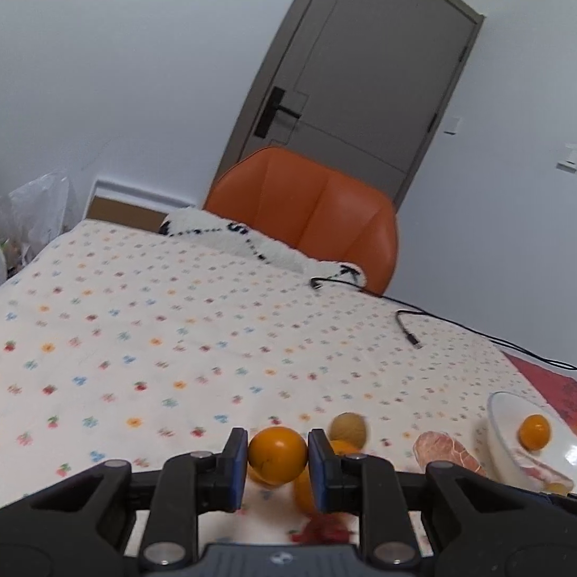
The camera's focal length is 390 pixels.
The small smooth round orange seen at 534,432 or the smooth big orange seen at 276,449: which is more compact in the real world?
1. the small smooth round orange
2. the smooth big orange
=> 2. the smooth big orange
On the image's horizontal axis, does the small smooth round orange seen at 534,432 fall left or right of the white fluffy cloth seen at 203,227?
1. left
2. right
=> 2. right
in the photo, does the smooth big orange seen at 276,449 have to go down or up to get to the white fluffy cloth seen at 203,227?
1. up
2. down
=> 1. up
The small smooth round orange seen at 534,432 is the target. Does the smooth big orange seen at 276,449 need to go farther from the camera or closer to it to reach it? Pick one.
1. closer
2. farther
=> 2. farther
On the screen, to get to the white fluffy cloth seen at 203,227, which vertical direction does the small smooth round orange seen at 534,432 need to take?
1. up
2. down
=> 1. up
